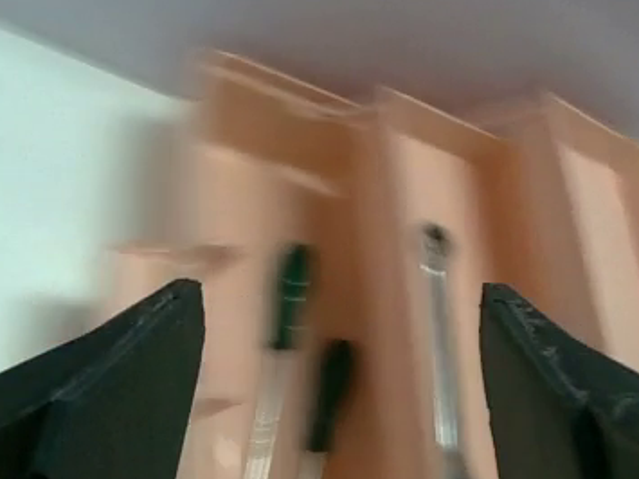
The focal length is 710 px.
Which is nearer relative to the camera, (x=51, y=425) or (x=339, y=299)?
(x=51, y=425)

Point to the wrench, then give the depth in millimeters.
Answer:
(440, 373), 517 millimeters

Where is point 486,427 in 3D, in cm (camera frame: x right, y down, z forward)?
(12.5, 14.0, 52.4)

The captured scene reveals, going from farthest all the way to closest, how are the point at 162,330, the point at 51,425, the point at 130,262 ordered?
the point at 130,262
the point at 162,330
the point at 51,425

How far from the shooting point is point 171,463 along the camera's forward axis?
132 mm

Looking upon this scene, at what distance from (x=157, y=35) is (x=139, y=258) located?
214mm

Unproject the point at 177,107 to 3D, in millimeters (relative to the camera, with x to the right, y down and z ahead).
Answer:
(-125, -118, 634)

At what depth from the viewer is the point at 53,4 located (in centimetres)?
54.3

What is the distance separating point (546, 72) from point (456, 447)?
12.72 inches

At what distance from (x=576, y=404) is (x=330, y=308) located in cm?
56.2

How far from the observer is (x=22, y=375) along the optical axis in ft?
0.317

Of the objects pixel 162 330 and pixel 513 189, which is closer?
pixel 162 330

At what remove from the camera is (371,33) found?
560 mm

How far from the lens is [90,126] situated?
0.576 m

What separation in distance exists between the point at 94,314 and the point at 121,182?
0.369ft

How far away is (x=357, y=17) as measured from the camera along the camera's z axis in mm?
544

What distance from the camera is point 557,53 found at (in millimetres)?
573

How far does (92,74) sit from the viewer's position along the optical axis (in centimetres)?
59.6
